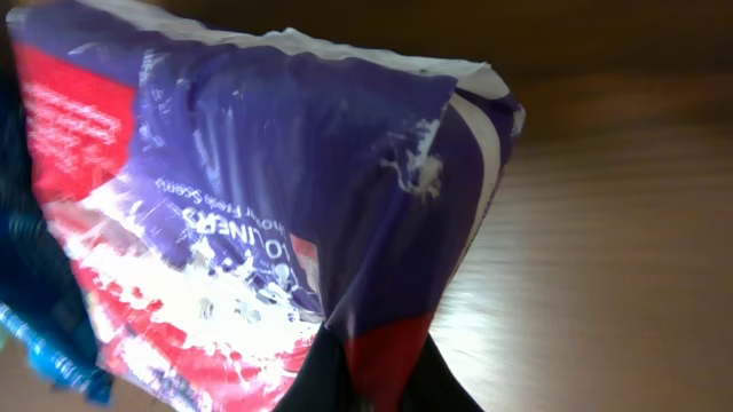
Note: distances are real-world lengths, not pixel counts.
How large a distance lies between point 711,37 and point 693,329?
9.4 centimetres

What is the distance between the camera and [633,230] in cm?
12.1

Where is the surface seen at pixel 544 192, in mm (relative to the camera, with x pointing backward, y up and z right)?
(-125, 4, 61)

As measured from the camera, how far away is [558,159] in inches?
4.74

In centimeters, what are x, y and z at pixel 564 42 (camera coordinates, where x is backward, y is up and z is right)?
(-11.0, 4.8, 6.0)

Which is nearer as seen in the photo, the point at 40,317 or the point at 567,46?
the point at 567,46

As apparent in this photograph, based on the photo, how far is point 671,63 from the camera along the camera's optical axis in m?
0.10

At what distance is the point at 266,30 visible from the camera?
0.13 metres

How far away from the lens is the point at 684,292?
12.3 centimetres

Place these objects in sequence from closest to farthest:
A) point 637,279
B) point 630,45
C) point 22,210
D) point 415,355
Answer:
1. point 415,355
2. point 630,45
3. point 637,279
4. point 22,210

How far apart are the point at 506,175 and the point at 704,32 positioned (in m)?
0.06

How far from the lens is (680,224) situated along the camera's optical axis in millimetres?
117

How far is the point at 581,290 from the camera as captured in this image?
13.2 cm

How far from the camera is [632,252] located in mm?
123

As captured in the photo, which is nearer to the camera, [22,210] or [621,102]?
[621,102]

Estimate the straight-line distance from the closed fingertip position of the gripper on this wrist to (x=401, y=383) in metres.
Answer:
0.03

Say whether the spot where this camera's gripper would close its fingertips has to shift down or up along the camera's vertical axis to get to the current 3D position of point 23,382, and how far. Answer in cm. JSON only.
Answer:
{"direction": "down", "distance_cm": 8.8}

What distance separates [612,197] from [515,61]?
0.05 metres

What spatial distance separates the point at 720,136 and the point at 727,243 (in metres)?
0.03

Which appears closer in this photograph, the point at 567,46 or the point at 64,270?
the point at 567,46

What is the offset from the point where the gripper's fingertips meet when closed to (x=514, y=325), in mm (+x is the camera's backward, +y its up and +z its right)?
(-48, -12, 59)

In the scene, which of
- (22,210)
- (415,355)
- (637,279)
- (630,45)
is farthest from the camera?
(22,210)

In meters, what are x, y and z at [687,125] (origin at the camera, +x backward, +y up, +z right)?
(-0.108, 0.023, 0.095)

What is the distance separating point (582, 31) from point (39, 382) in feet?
1.17

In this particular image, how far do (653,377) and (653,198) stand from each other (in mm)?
69

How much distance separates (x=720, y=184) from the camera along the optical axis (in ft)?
0.36

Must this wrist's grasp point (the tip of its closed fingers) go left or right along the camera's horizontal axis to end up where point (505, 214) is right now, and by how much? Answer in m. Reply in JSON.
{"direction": "right", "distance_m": 0.050}
